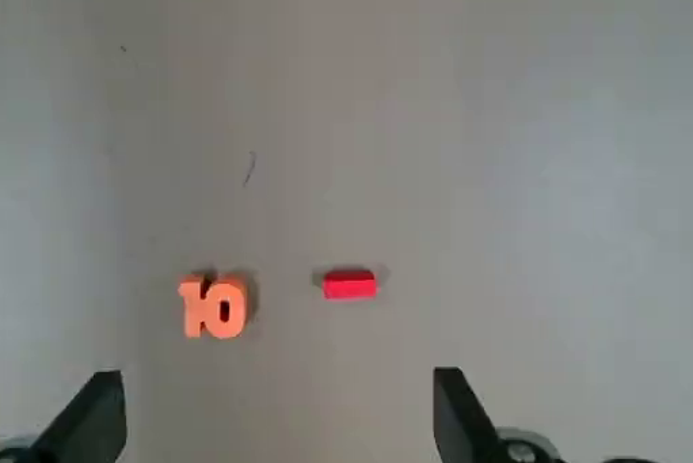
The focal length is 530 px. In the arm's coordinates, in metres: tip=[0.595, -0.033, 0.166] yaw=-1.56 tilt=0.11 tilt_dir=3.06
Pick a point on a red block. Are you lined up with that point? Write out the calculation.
Red block: pixel (345, 283)
Going straight down, the gripper lands at: (301, 217)
Gap right in the image ≈ 0.026 m
Gap up in the image ≈ -0.038 m
Image right, in the arm's axes = (cos(yaw), sin(yaw)) = (cos(-1.56), sin(-1.56)) = (0.011, -1.000)
Image up, in the arm's axes = (-sin(yaw), cos(yaw)) = (1.000, 0.011)
Move = gap right × image right + gap up × image up = 0.026 × (0.011, -1.000) + (-0.038) × (1.000, 0.011) = (-0.038, -0.026) m
New position = tip + move = (0.595, -0.033) + (-0.038, -0.026) = (0.557, -0.059) m
Length of the move = √((-0.038)² + (-0.026)²) = 0.046 m
Lined up (within 0.02 m)? 0.046 ≥ 0.02, so no
